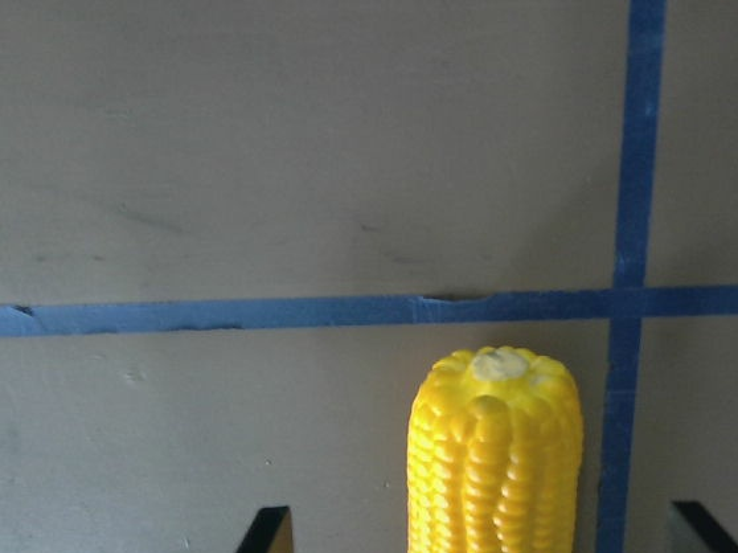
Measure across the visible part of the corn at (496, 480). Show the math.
Real size ≈ 4.7 cm
Opposite edges: (408, 480), (575, 480)
Size in the image = 575 − 408 = 167 px
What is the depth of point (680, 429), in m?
0.205
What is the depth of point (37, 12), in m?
0.167
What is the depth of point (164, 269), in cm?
18.9
